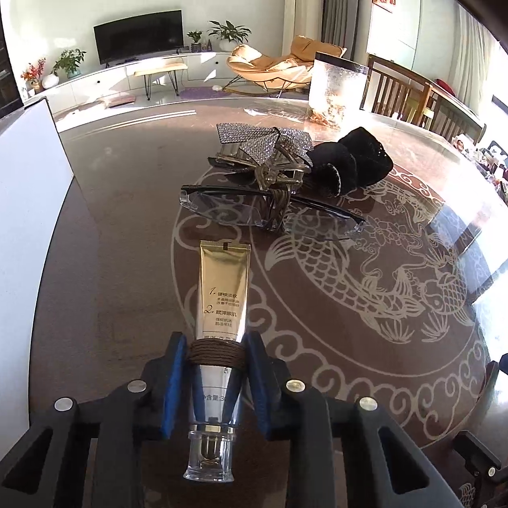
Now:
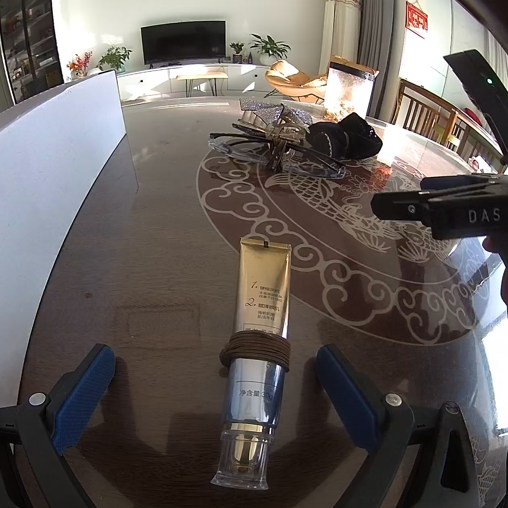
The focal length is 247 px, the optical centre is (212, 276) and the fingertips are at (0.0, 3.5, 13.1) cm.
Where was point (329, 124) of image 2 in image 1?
[332, 145]
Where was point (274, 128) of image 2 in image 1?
[268, 169]
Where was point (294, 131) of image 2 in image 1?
[295, 169]
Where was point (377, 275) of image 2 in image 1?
[400, 381]
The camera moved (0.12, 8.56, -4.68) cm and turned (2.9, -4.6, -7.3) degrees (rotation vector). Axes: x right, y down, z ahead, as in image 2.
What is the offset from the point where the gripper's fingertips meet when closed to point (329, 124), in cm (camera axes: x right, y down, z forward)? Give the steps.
Same point in image 1: (332, 145)
Lens distortion: too large to triangulate
Depth by eye ≈ 22.4 cm
Right of the camera ≈ 13.7 cm
Down from the camera ≈ -17.8 cm
From the fingertips = (right, down, depth) − fingertips = (13.7, -17.8, 22.4) − (0.0, 3.5, 13.1) = (13.7, -21.3, 9.3) cm
Would the fingertips close on that exact spot? no
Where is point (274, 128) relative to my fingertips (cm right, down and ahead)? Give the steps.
Same point in image 1: (268, 169)
Lens distortion: too large to triangulate
Depth by eye ≈ 20.6 cm
Right of the camera ≈ 6.1 cm
Down from the camera ≈ -14.5 cm
From the fingertips = (right, down, depth) − fingertips = (6.1, -14.5, 20.6) − (0.0, 3.5, 13.1) = (6.1, -18.0, 7.5) cm
Would the fingertips close on that exact spot? no
